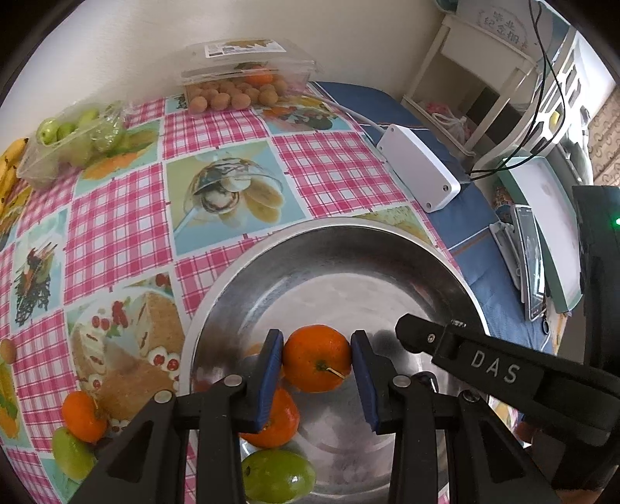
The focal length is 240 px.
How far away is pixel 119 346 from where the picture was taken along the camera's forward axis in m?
0.13

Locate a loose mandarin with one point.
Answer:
(83, 417)

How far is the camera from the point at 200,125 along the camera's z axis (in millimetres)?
231

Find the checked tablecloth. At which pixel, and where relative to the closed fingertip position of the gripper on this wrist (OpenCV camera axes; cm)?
(124, 217), offset (-17.6, -8.6, 3.4)

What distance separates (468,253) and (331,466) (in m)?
0.27

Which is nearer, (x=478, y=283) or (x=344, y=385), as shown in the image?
(x=344, y=385)

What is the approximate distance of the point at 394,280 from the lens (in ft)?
0.65

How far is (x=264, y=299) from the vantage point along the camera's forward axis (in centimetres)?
16.2

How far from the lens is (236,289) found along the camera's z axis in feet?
0.47

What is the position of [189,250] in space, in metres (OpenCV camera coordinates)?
(-0.099, -0.018, 0.170)

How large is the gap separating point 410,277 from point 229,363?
15.9 cm

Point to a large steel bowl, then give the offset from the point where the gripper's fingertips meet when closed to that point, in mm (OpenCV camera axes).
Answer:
(337,248), offset (18, -53, 51)

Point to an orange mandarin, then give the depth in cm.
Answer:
(316, 359), 10.8 cm

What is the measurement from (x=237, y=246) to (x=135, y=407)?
0.15 meters

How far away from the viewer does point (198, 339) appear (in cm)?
11.8

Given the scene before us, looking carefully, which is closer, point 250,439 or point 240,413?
point 240,413

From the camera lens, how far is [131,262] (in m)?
0.15

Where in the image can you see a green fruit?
(277, 479)

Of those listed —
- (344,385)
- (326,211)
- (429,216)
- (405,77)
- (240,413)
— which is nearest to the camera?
(240,413)

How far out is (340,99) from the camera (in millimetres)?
336

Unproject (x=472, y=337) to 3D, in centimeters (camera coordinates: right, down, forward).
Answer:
(5.4, 2.2, 6.7)

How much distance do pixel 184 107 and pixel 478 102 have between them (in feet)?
2.69

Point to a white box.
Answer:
(419, 167)
